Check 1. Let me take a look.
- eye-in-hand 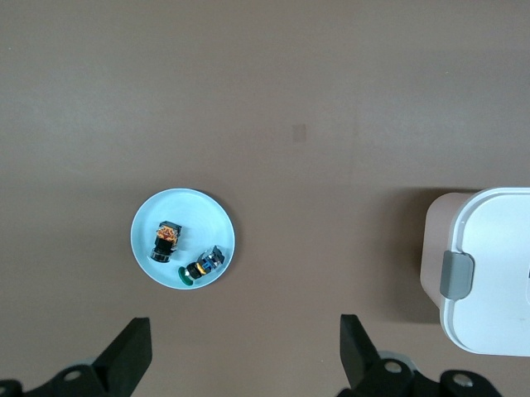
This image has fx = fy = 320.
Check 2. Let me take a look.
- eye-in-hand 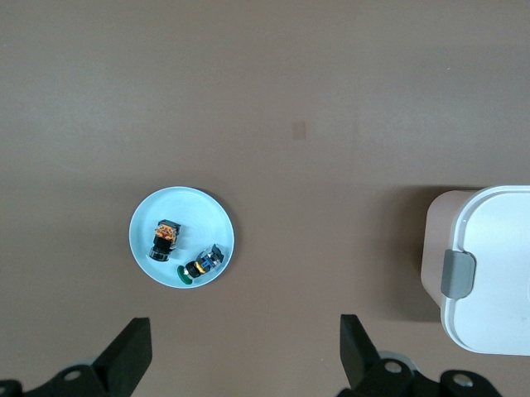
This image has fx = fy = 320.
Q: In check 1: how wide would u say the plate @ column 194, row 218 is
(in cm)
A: Something like 18.9 cm.
